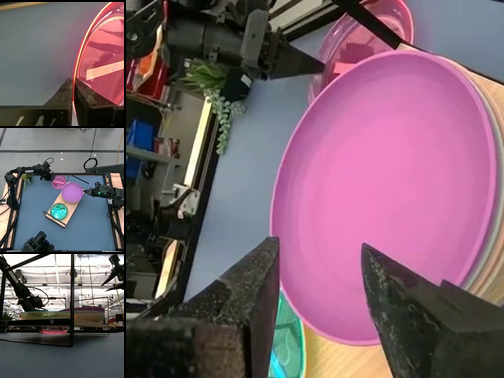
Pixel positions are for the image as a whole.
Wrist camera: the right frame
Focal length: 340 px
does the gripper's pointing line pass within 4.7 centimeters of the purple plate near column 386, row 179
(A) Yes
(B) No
(B)

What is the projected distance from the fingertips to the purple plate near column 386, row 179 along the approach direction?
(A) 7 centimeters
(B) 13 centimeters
(B)

